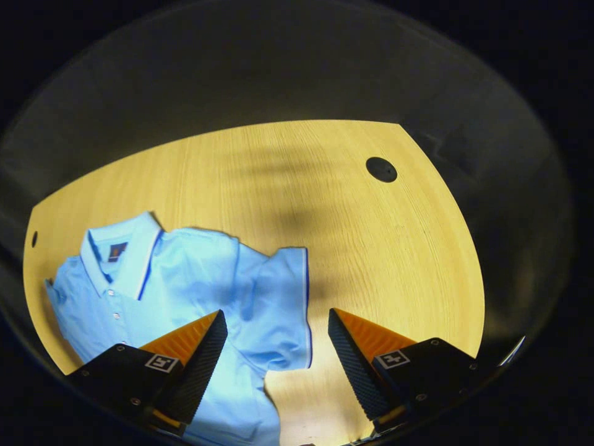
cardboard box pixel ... Not visible
pixel of the light blue shirt ... (x=197, y=291)
the wooden table seen at (x=370, y=247) depth from viewpoint ... 22.1 cm
